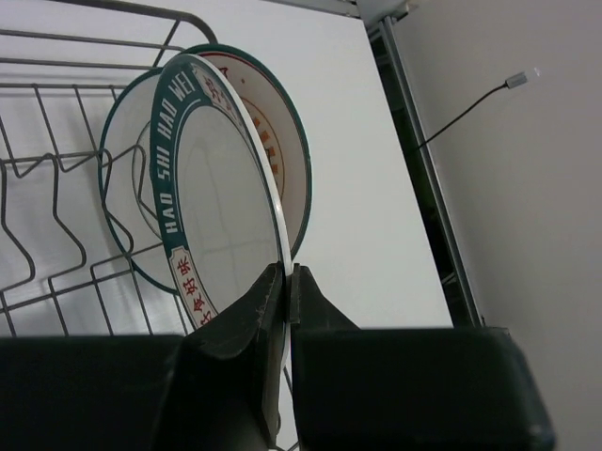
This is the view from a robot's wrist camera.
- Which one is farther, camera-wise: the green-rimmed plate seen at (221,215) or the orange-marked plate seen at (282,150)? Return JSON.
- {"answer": "orange-marked plate"}
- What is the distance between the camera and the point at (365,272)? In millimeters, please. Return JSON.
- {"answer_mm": 560}
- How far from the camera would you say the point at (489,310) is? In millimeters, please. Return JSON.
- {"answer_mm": 854}
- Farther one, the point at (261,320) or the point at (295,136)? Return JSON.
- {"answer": "point at (295,136)"}
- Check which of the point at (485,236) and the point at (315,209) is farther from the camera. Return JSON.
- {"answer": "point at (485,236)"}
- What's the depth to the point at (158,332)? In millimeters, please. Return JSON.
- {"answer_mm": 347}
